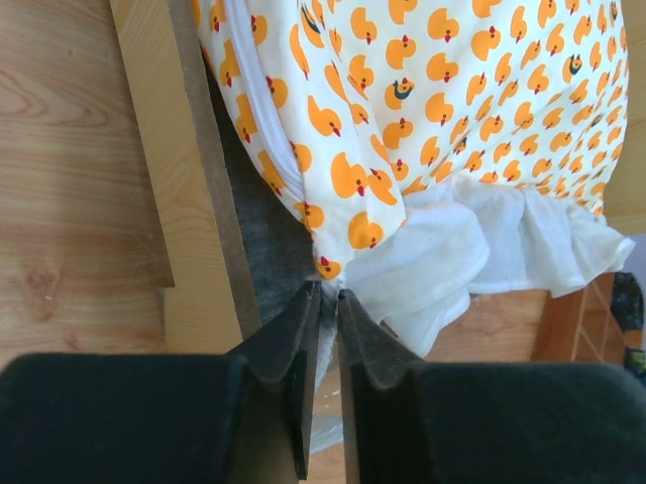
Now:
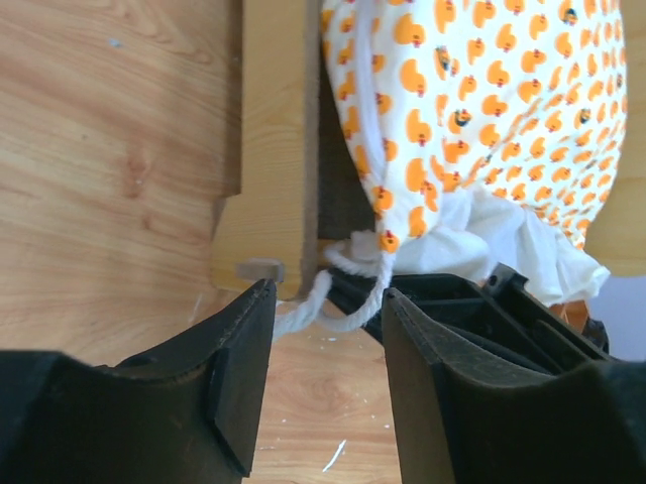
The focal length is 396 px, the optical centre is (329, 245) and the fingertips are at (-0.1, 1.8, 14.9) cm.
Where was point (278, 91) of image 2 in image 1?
[177, 163]
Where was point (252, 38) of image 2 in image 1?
[135, 89]
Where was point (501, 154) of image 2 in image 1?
[479, 134]
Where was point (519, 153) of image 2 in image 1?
[502, 128]
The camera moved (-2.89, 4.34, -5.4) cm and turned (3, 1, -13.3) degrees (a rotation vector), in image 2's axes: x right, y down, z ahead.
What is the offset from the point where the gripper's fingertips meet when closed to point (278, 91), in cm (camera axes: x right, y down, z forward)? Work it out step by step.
Same point in image 1: (177, 163)
Lens distortion: small
Corrected for the turn = (177, 163) rotated by (-3, -1, 13.3) degrees = (191, 151)
Parallax in x = 191 - 278 = -87 px
Pixels from centre = 191 - 329 = -138 px
Depth = (focal length * move right - pixels from centre * move ahead) / parallax = (396 * (-2.89) - (-138) * (-5.4)) / (-87) = (-1144.44 - 745.2) / (-87) = -1889.64 / (-87) = 21.7 cm
Right of the camera = (x - centre x) * depth / focal length = (278 - 329) * 21.7 / 396 = -2.8 cm
Down from the camera = (y - centre y) * depth / focal length = (91 - 245) * 21.7 / 396 = -8.4 cm
Offset = (right, down, depth) - fingertips = (-2.8, -8.4, 21.7) - (-0.1, 1.8, 14.9) = (-2.7, -10.2, 6.8) cm
Would the fingertips close on that exact spot? no
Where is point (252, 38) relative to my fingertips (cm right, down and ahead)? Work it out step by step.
Same point in image 1: (135, 89)
Lens distortion: small
Corrected for the turn = (135, 89) rotated by (-3, -1, 13.3) degrees = (169, 71)
Parallax in x = 169 - 252 = -83 px
Pixels from centre = 169 - 329 = -160 px
Depth = (focal length * move right - pixels from centre * move ahead) / parallax = (396 * (-2.89) - (-160) * (-5.4)) / (-83) = (-1144.44 - 864) / (-83) = -2008.44 / (-83) = 24.2 cm
Right of the camera ~ -4.7 cm
Down from the camera ~ -12.9 cm
Offset = (right, down, depth) - fingertips = (-4.7, -12.9, 24.2) - (-0.1, 1.8, 14.9) = (-4.6, -14.7, 9.3) cm
Would the fingertips close on that exact spot? no
